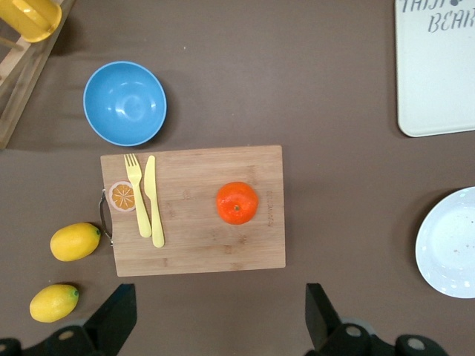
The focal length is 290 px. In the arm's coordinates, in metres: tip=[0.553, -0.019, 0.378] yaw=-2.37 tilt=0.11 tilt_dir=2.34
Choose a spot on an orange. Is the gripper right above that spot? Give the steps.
Orange: at (236, 198)
Spot straight below the gripper: (234, 175)
Offset right in the picture ≈ 0.005 m
Offset up in the picture ≈ -0.028 m
Picture right, in the arm's axes = (cos(yaw), sin(yaw)) = (cos(-2.37), sin(-2.37)) = (-0.717, -0.697)
Picture up, in the arm's axes = (-sin(yaw), cos(yaw)) = (0.697, -0.717)
Move = offset right · picture right + offset up · picture up = 0.005 · (-0.717, -0.697) + (-0.028) · (0.697, -0.717) = (-0.023, 0.017) m
Goal = tip + move = (0.553, -0.019) + (-0.023, 0.017) = (0.530, -0.002) m
Length of the move = √((-0.023)² + 0.017²) = 0.029 m
Lined up (within 0.02 m)? 0.029 ≥ 0.02, so no
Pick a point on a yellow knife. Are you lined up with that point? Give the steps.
Yellow knife: at (149, 179)
Spot straight below the gripper: (234, 175)
Offset right in the picture ≈ -0.153 m
Offset up in the picture ≈ -0.004 m
Picture right, in the arm's axes = (cos(yaw), sin(yaw)) = (cos(-2.37), sin(-2.37)) = (-0.717, -0.697)
Picture up, in the arm's axes = (-sin(yaw), cos(yaw)) = (0.697, -0.717)
Move = offset right · picture right + offset up · picture up = -0.153 · (-0.717, -0.697) + (-0.004) · (0.697, -0.717) = (0.107, 0.110) m
Goal = tip + move = (0.553, -0.019) + (0.107, 0.110) = (0.660, 0.091) m
Length of the move = √(0.107² + 0.110²) = 0.153 m
Lined up (within 0.02 m)? 0.153 ≥ 0.02, so no
